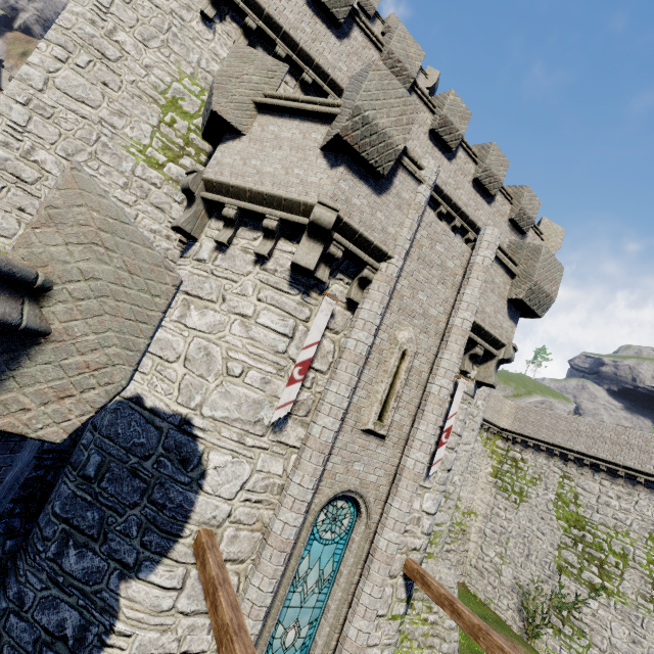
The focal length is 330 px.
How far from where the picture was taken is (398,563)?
340 inches

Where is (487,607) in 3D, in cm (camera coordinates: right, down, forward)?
(1224, 2132, 2486)

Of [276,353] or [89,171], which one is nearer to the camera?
[276,353]

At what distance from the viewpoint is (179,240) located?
8.46 m

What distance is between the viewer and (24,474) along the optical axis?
14.3 ft

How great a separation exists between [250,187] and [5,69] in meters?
66.6

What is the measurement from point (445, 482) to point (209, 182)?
401 inches

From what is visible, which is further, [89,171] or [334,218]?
[89,171]

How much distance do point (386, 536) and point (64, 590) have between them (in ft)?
21.2

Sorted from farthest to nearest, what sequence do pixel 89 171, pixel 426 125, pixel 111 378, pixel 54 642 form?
pixel 426 125, pixel 89 171, pixel 54 642, pixel 111 378

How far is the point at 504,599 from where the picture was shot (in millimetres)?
24766

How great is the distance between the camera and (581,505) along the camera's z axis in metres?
23.6

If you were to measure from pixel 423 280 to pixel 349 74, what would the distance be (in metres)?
7.78

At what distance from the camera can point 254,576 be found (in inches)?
245

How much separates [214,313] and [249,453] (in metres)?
2.99

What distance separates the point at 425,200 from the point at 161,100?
730 cm

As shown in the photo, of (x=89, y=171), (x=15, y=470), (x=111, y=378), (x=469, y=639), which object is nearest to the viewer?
(x=111, y=378)

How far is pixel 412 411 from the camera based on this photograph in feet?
28.4

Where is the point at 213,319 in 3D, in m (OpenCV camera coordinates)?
(-2.43, -0.16, 6.96)

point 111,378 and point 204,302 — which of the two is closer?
point 111,378

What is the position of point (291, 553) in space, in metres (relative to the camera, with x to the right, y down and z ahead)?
(-0.71, 4.58, 6.61)

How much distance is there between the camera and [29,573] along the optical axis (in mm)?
6164

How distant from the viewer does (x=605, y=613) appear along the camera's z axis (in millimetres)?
20484
